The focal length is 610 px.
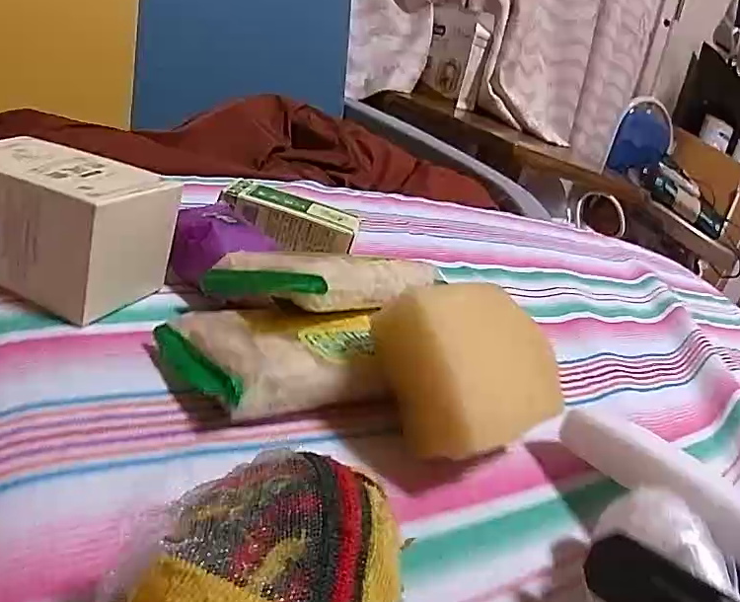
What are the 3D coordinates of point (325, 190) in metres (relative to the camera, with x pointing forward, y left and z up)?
(0.459, 0.031, 0.084)

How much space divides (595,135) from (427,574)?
1762mm

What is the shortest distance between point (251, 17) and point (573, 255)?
2.164 ft

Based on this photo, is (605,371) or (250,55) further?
(250,55)

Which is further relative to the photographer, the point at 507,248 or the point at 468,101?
the point at 468,101

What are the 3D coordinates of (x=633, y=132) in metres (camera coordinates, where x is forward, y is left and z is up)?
(1.876, -0.904, 0.611)

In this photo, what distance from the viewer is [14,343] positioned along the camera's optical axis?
0.620 ft

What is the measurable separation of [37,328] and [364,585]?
16.9 centimetres

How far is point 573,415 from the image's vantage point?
230 mm

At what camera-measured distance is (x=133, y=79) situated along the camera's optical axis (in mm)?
827

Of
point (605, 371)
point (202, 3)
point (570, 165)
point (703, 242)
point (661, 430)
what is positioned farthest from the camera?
point (703, 242)

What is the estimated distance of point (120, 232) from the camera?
0.21 meters

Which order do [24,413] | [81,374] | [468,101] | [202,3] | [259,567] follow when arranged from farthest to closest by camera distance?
[468,101], [202,3], [81,374], [24,413], [259,567]

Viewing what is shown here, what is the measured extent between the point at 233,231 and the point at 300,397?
9.8 cm

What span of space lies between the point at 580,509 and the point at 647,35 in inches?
78.83

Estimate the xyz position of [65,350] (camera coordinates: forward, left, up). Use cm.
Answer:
(19.3, 10.5, -1.4)

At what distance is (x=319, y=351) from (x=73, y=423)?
8.3cm

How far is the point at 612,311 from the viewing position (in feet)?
1.48

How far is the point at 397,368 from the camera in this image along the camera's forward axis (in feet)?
0.63

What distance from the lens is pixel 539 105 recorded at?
57.10 inches

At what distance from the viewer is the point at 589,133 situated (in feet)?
5.43

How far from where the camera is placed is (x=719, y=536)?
161 mm

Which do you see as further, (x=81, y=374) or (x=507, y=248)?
(x=507, y=248)
